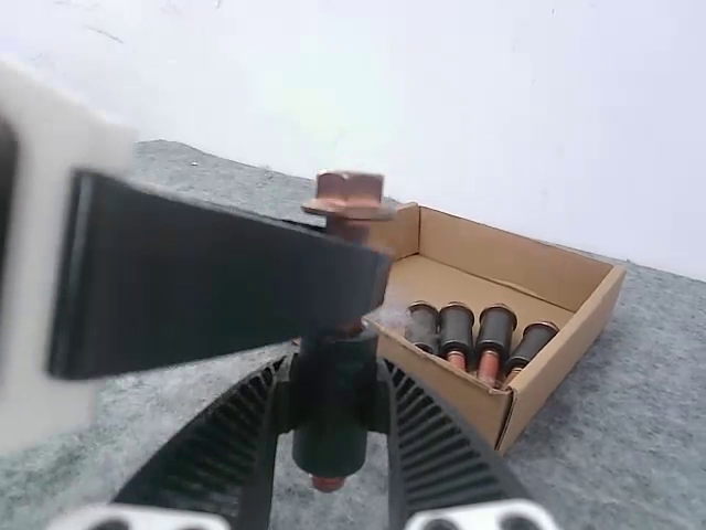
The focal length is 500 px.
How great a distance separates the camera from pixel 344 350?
0.113 meters

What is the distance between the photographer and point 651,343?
0.925 ft

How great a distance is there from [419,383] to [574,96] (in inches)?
13.24

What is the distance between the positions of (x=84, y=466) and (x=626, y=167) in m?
0.383

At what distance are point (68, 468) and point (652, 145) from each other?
0.396 meters

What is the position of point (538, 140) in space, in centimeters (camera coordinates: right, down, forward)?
(14.0, -10.0, 40.0)

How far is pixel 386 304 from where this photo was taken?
30.1 cm

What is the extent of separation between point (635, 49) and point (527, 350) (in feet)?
0.793

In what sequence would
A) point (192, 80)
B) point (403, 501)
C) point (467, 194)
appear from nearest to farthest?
point (403, 501)
point (467, 194)
point (192, 80)

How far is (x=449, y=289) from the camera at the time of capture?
326 mm

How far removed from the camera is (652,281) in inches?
14.13

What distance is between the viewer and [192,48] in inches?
22.50

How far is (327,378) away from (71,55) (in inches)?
30.90

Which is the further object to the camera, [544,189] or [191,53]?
[191,53]

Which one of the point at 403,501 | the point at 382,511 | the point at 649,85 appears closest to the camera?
the point at 403,501

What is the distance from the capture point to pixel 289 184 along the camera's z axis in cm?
51.3

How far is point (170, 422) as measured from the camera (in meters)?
0.208

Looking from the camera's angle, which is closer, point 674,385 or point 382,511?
point 382,511

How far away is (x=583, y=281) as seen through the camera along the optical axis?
0.298 metres

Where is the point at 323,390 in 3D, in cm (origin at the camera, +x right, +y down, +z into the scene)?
(-0.9, 2.9, 11.5)

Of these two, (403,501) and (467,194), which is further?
(467,194)

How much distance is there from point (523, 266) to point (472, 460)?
0.814 ft

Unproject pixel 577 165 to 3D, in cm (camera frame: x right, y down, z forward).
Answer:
(16.7, -7.9, 39.0)
